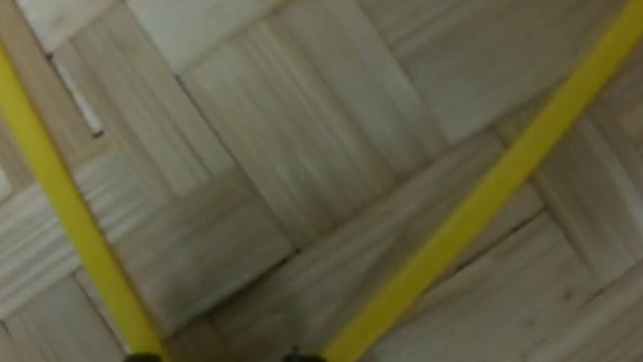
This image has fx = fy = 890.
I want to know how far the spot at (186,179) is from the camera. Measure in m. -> 0.132 metres
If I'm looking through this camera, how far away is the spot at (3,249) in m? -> 0.131 metres
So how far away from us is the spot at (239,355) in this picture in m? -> 0.134 metres
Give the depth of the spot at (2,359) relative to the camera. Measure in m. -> 0.132 metres
